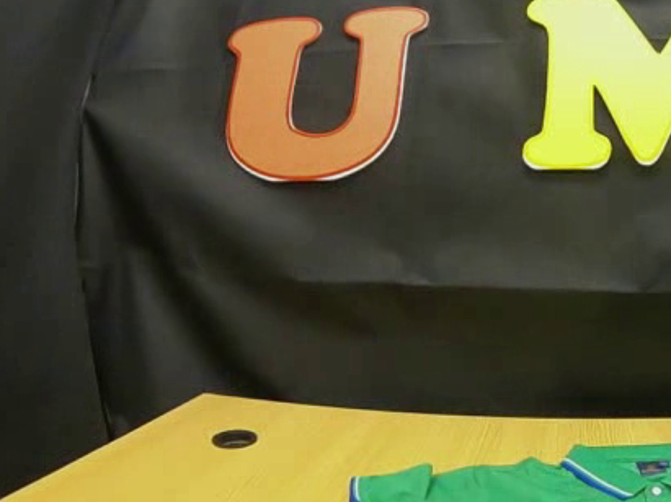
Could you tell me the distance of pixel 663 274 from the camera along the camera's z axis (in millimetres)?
511

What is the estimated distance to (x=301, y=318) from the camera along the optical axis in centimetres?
72.9

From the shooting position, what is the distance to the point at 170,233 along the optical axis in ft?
2.62

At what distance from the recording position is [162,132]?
2.634ft

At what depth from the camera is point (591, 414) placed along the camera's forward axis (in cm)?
56.2

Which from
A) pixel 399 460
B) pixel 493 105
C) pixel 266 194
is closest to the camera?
pixel 399 460

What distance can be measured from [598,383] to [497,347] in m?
0.14

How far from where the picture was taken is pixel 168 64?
814 mm

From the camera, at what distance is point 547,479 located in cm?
41.5

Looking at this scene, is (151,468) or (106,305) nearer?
(151,468)

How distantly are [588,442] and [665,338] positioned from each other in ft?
0.58

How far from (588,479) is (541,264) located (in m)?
0.30

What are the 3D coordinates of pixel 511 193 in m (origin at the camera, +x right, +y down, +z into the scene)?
(0.213, -0.083, 0.612)

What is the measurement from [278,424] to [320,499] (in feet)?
0.64

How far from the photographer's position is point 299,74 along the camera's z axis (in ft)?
2.44

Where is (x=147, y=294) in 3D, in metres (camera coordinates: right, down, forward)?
(-0.318, 0.071, 0.828)

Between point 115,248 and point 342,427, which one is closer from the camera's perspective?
point 342,427

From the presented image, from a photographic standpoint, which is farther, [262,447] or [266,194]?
[266,194]

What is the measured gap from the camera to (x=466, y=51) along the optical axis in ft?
2.12

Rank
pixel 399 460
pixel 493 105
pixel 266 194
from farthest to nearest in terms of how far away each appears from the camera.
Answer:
pixel 266 194, pixel 493 105, pixel 399 460

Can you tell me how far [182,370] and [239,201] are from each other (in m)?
0.32

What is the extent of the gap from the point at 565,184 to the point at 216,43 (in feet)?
2.04

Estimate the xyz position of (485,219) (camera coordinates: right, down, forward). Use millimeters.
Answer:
(183, -45, 624)
